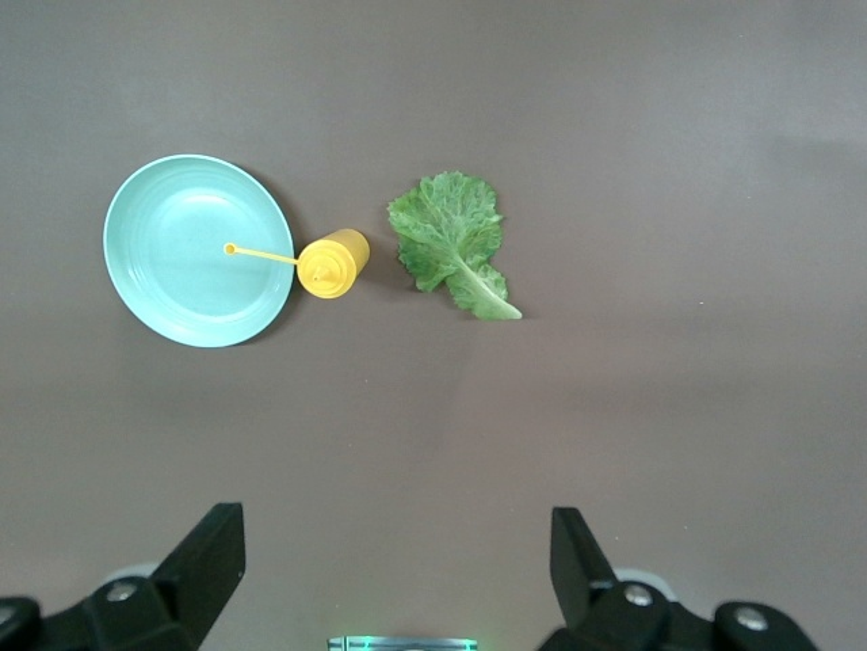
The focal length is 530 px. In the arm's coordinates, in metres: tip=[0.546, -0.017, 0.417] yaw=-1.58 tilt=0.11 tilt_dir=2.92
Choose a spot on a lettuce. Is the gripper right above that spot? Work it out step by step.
Lettuce: pixel (447, 239)
Spot straight below the gripper: (431, 298)
Error right in the picture: about 0.017 m
Error up in the picture: about 0.065 m
Picture right, in the arm's axes = (cos(yaw), sin(yaw)) = (cos(-1.58), sin(-1.58)) = (-0.009, -1.000)
Picture up, in the arm's axes = (-sin(yaw), cos(yaw)) = (1.000, -0.009)
Move = error right * picture right + error up * picture up = 0.017 * (-0.009, -1.000) + 0.065 * (1.000, -0.009) = (0.065, -0.018) m
Goal = tip + move = (0.546, -0.017) + (0.065, -0.018) = (0.611, -0.035) m
Distance to move = sqrt(0.065^2 + (-0.018)^2) = 0.067 m
Lined up (within 0.02 m)? 0.067 >= 0.02, so no
